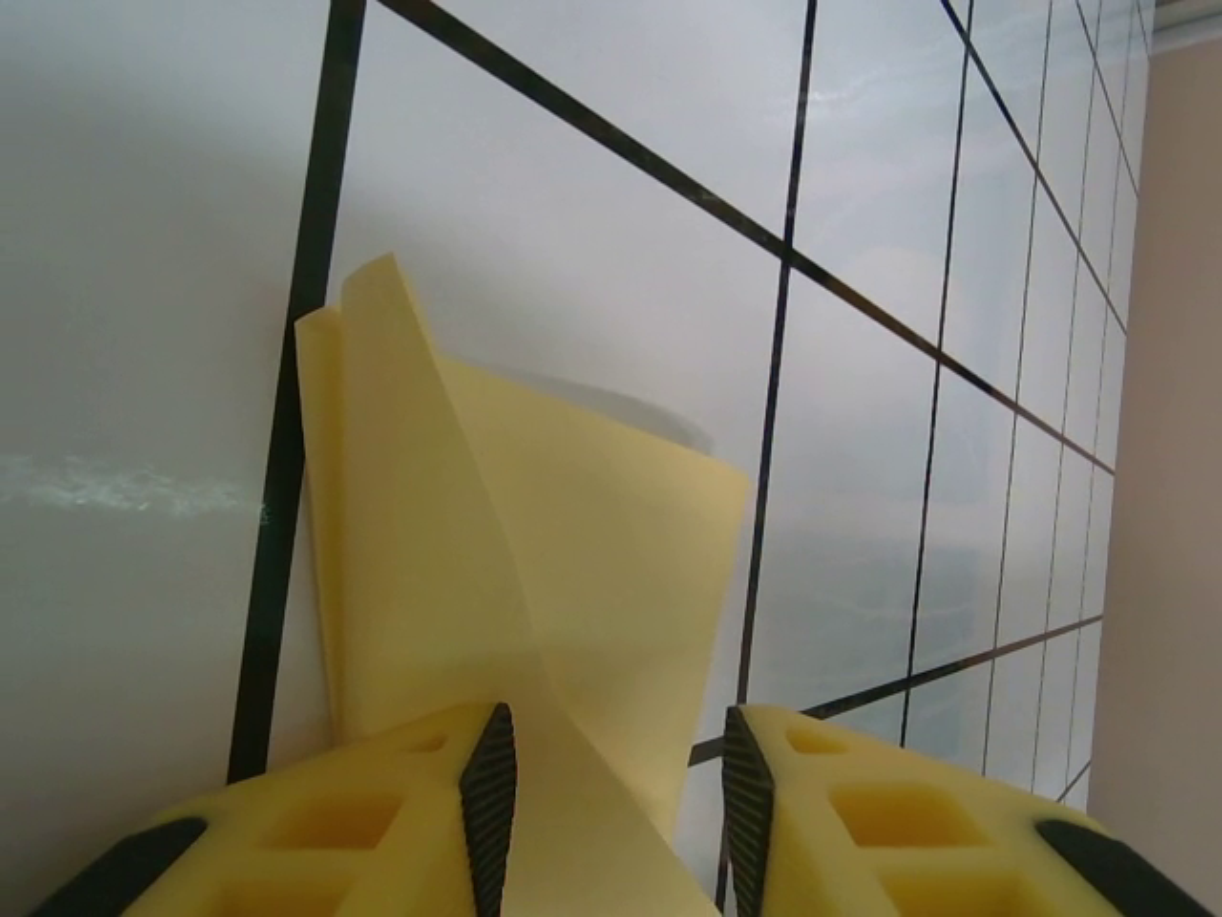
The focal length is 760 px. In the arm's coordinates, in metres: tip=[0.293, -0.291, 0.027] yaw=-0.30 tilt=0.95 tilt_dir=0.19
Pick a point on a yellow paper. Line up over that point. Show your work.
Yellow paper: at (535, 554)
Spot straight below the gripper: (482, 690)
Error right in the image ~ 0.012 m
Error up in the image ~ 0.018 m
Image right, in the arm's axes = (cos(yaw), sin(yaw)) = (cos(-0.30), sin(-0.30)) = (0.955, -0.296)
Image up, in the arm's axes = (-sin(yaw), cos(yaw)) = (0.296, 0.955)
Move = error right * image right + error up * image up = 0.012 * (0.955, -0.296) + 0.018 * (0.296, 0.955) = (0.017, 0.014) m
Goal = tip + move = (0.293, -0.291) + (0.017, 0.014) = (0.310, -0.277) m
Distance to move = sqrt(0.017**2 + 0.014**2) = 0.022 m
Already lined up (within 0.02 m)? 0.022 >= 0.02, so no
